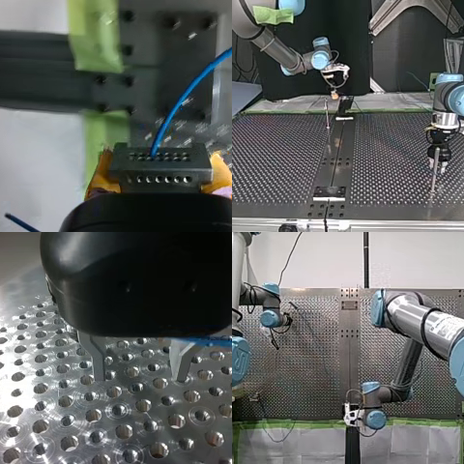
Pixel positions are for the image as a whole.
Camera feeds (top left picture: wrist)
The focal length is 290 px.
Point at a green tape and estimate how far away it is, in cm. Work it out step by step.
Location: (94, 37)
Endpoints: (68, 37), (119, 35)
Apparent size = √((119 - 68)² + (37 - 35)²) = 51 px
Physical size ≈ 5.0 cm
Distance = focal length × physical size / apparent size = 290 × 5.0 / 51 = 28.4 cm
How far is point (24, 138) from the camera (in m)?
0.335
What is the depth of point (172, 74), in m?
0.268
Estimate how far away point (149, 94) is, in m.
0.280
